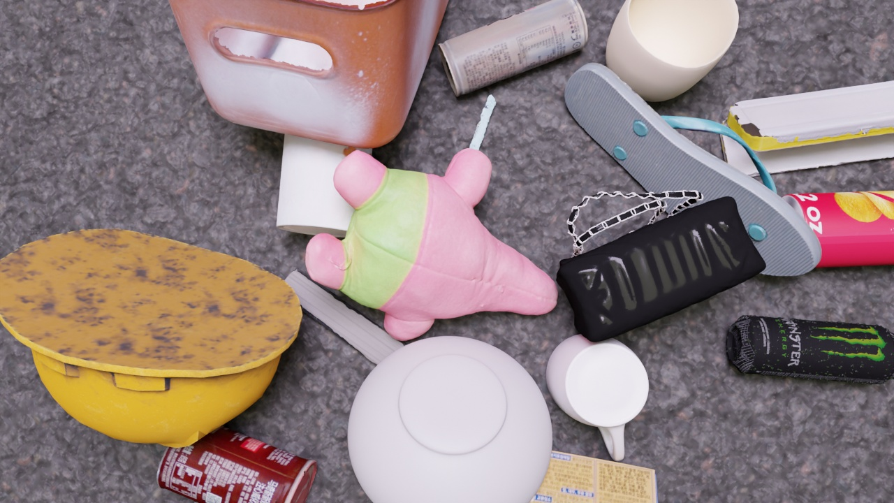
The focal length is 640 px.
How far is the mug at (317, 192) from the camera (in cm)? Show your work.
Opposite edges: (312, 139), (312, 235)
Actual span parallel to the image plane ≈ 9.0 cm
Span in the image = 235 − 139 = 96 px
Distance = focal length × actual span / span in the image = 640 × 9.0 / 96 = 60.0 cm
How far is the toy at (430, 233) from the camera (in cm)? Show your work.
Opposite edges: (309, 275), (548, 275)
Actual span parallel to the image plane ≈ 21.2 cm
Span in the image = 548 − 309 = 239 px
Distance = focal length × actual span / span in the image = 640 × 21.2 / 239 = 56.8 cm
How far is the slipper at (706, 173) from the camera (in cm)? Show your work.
Opposite edges: (567, 83), (816, 267)
Actual span parallel to the image plane ≈ 28.3 cm
Span in the image = √((816 − 567)² + (267 − 83)²) = 310 px
Distance = focal length × actual span / span in the image = 640 × 28.3 / 310 = 58.4 cm
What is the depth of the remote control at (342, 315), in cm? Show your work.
Opposite edges: (284, 279), (389, 354)
Actual span parallel to the image plane ≈ 12.4 cm
Span in the image = √((389 − 284)² + (354 − 279)²) = 129 px
Distance = focal length × actual span / span in the image = 640 × 12.4 / 129 = 61.5 cm
